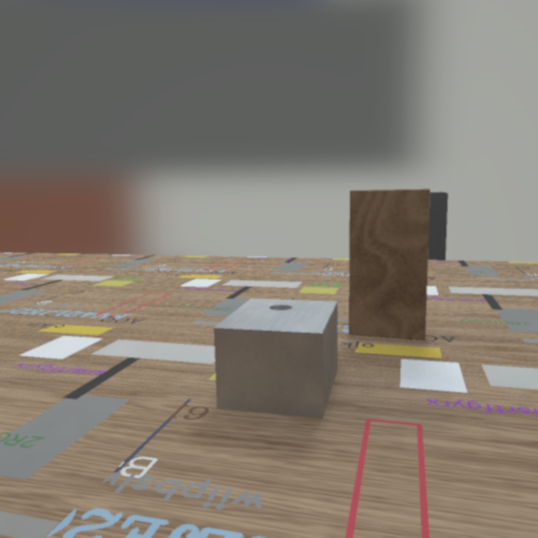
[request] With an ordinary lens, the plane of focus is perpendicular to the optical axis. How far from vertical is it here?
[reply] around 9°
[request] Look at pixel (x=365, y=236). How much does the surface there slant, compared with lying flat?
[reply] around 90°
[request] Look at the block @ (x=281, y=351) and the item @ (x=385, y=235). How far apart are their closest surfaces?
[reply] around 80 mm
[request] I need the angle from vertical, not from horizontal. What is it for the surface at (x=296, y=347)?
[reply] around 0°
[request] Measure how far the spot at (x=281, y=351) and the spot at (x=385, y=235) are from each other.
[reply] around 163 mm
